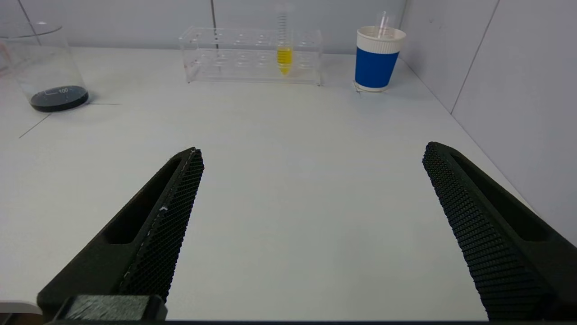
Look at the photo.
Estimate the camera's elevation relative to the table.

0.210 meters

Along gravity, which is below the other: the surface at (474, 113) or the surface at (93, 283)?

the surface at (474, 113)

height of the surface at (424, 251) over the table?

0.000 meters

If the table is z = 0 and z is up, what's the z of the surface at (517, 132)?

0.048 meters

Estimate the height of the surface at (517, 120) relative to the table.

0.058 meters

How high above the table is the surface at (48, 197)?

0.000 meters

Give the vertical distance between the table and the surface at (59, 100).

0.016 meters

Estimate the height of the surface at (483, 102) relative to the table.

0.048 meters

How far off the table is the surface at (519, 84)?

0.090 meters

